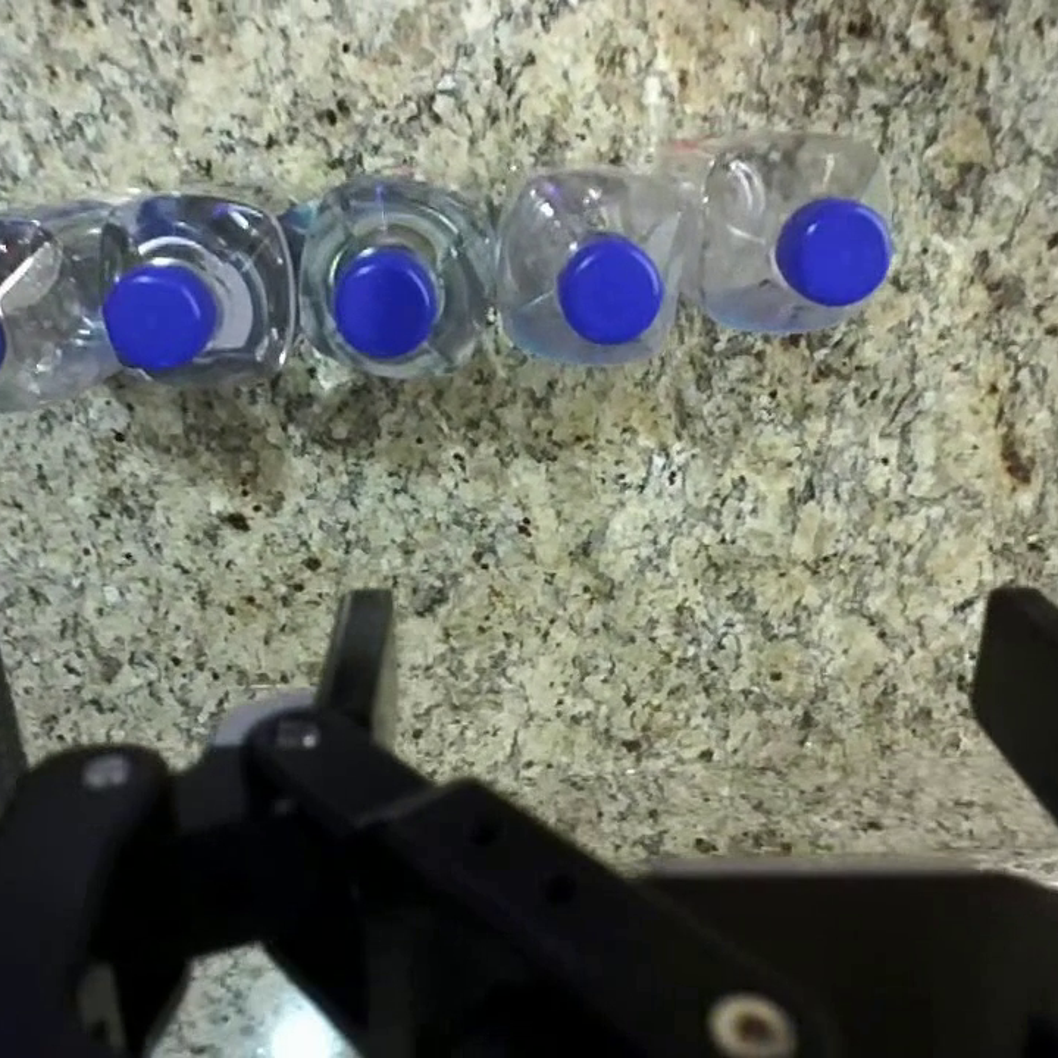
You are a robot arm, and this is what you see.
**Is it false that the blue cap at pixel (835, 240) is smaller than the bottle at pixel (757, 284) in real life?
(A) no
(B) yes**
(A)

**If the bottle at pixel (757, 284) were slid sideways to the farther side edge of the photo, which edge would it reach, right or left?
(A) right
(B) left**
(B)

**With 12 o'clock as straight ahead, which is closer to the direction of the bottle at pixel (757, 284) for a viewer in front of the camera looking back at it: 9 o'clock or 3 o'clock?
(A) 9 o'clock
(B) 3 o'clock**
(A)

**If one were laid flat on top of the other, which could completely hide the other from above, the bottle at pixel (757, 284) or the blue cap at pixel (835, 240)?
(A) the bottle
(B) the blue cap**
(A)

